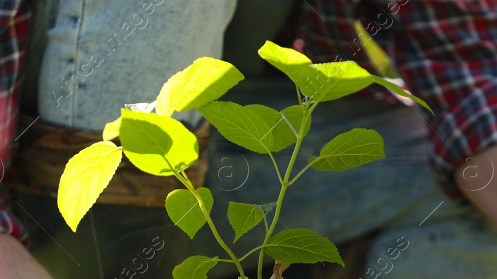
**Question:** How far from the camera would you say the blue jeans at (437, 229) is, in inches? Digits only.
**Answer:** 47.5

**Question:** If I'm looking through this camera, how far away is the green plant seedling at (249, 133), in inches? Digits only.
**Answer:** 31.1

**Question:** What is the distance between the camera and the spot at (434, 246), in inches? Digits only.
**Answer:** 47.2

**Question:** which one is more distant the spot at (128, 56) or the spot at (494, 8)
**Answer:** spot at (494, 8)

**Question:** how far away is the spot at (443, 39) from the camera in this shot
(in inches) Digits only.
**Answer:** 45.2

